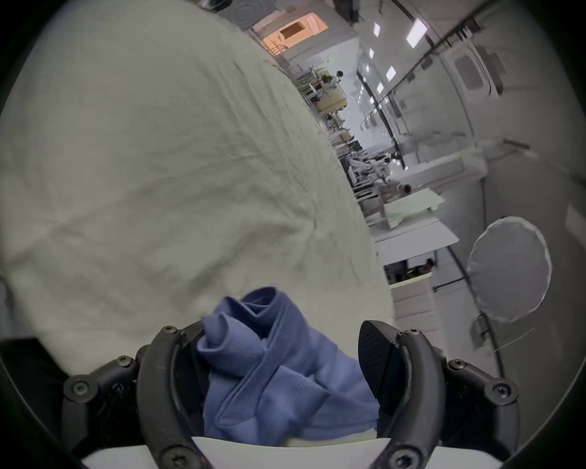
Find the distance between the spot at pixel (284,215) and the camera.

9.2in.

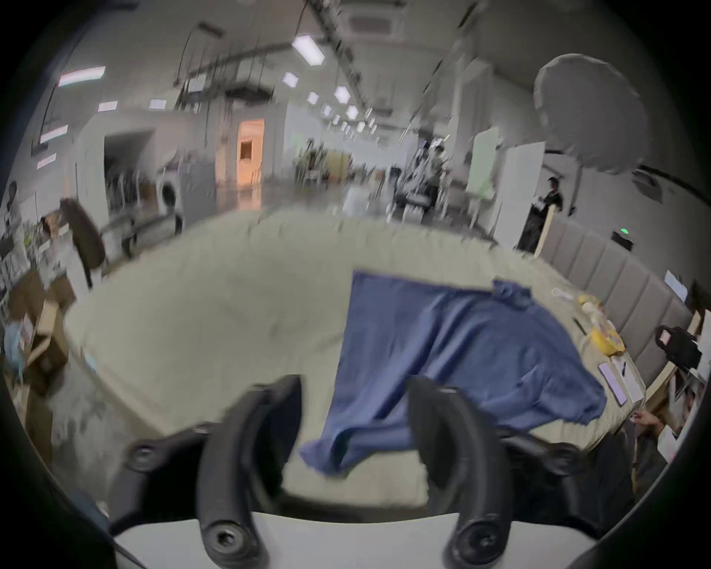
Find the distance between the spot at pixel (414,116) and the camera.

213.2in.

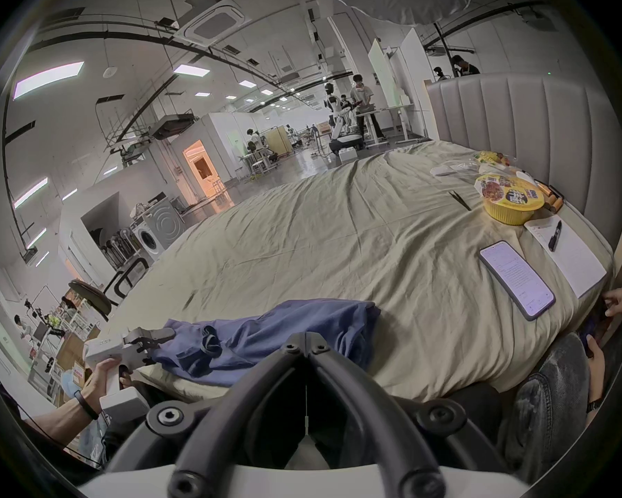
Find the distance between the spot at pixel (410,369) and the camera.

7.7in.

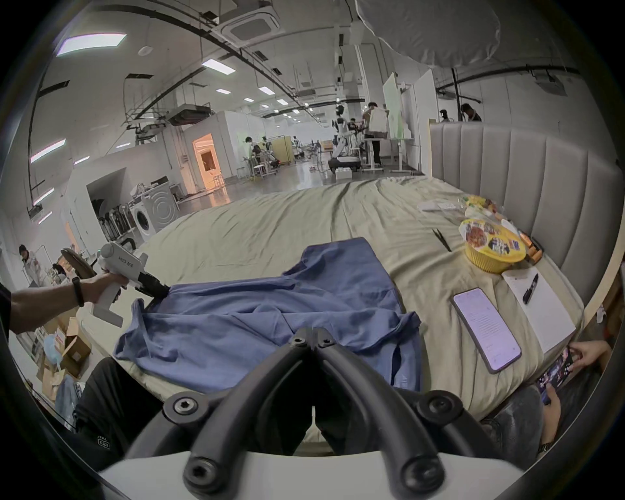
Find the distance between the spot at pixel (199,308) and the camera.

13.6in.

